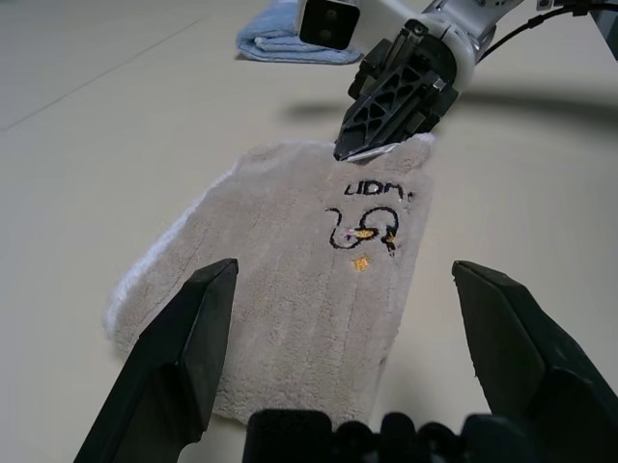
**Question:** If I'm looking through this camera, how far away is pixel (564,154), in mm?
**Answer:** 294mm.

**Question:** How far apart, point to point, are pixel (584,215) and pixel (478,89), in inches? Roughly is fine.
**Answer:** 8in.

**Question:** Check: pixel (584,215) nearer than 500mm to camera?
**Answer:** Yes.

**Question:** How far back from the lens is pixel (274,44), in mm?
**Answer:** 472mm.

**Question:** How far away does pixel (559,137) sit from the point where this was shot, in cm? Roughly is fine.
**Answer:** 31cm.

